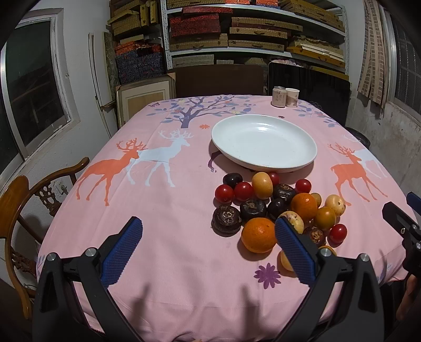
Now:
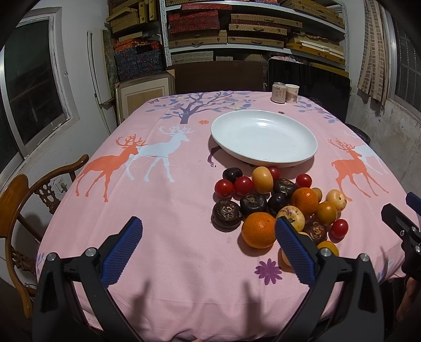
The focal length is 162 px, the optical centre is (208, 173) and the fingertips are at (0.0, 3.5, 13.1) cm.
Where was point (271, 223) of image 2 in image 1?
[270, 229]
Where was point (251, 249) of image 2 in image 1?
[251, 254]
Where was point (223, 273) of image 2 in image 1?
[222, 277]
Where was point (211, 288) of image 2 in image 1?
[211, 292]
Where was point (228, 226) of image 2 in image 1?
[228, 231]
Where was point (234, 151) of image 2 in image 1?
[234, 156]
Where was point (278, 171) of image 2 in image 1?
[278, 176]
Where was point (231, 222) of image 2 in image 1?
[231, 228]
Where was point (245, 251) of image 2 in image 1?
[244, 256]
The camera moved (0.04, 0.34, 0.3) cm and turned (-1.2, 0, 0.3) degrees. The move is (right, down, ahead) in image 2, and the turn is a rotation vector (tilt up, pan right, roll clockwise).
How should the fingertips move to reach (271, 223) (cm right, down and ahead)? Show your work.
Same point in image 1: (270, 229)
Lens distortion: small
Corrected for the turn = (270, 229) rotated by (1.2, 0, -0.3) degrees = (270, 225)
Parallax in y = 225 - 223 = 2 px, too small to triangulate
Depth ≈ 17.3 cm
Right of the camera ≈ 7.4 cm
Down from the camera ≈ 5.9 cm
Offset = (right, down, depth) - fingertips = (7.4, 5.9, 17.3) - (0.0, 3.5, 13.1) = (7.4, 2.4, 4.2) cm
If I closed now, would that point be between the fingertips? no
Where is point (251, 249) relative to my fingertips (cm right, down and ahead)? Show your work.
Same point in image 1: (251, 254)
Lens distortion: too large to triangulate
Depth ≈ 18.4 cm
Right of the camera ≈ 5.6 cm
Down from the camera ≈ 9.7 cm
Offset = (right, down, depth) - fingertips = (5.6, 9.7, 18.4) - (0.0, 3.5, 13.1) = (5.6, 6.2, 5.3) cm
If I closed now, would that point be between the fingertips? no
